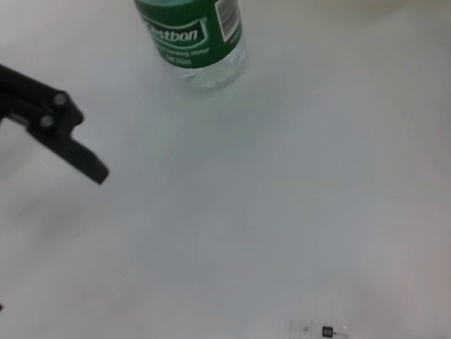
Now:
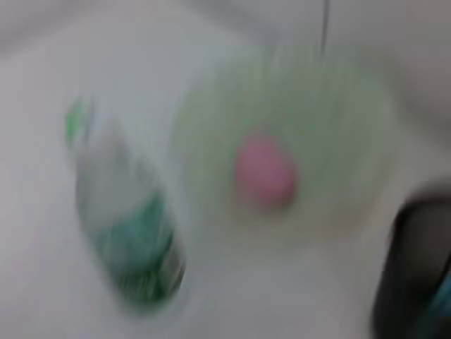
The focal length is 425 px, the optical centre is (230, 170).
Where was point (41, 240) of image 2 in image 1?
[62, 42]
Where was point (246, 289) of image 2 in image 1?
[303, 104]
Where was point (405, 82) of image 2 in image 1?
out of view
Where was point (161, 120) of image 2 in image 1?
out of view
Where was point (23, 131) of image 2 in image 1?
out of view
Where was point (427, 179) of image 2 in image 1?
out of view
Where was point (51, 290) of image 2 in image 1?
[76, 96]
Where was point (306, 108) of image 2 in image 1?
out of view
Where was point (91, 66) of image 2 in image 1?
out of view
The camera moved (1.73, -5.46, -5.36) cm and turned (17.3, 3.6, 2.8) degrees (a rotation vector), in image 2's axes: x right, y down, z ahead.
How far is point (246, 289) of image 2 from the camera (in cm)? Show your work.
In image 1: (303, 104)
Lens distortion: small
Corrected for the turn = (303, 104) rotated by (-17.3, -3.6, -2.8) degrees = (275, 230)
Parallax in y = 230 - 289 = -59 px
Pixels from centre = 230 - 170 = 60 px
Depth = (focal length * move down - pixels from centre * move ahead) / parallax = (425 * (-5.46) - 60 * (-5.36)) / (-59) = (-2320.5 - (-321.6)) / (-59) = -1998.9 / (-59) = 33.9 cm
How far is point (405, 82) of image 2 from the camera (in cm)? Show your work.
In image 1: out of view, so can't triangulate
Depth: about 45.7 cm
